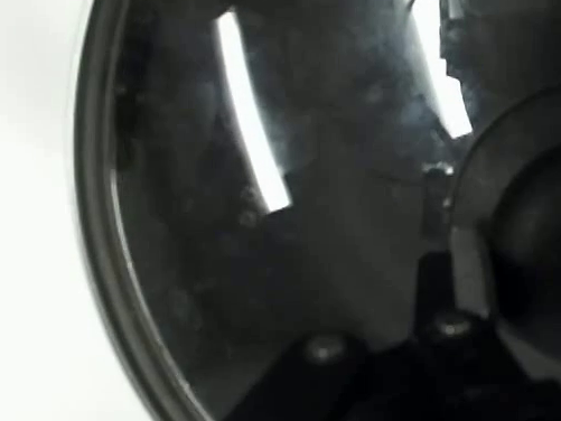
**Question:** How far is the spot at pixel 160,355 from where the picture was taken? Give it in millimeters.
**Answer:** 222 millimeters or so.

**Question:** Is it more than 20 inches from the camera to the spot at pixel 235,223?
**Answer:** no

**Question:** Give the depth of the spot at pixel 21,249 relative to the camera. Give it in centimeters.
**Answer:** Its depth is about 39.4 centimeters.

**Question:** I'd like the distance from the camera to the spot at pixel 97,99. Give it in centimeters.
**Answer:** 21.4 centimeters from the camera.

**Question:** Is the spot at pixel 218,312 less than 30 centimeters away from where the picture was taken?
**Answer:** yes

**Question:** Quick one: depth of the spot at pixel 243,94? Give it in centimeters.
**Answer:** The depth is 21.2 centimeters.

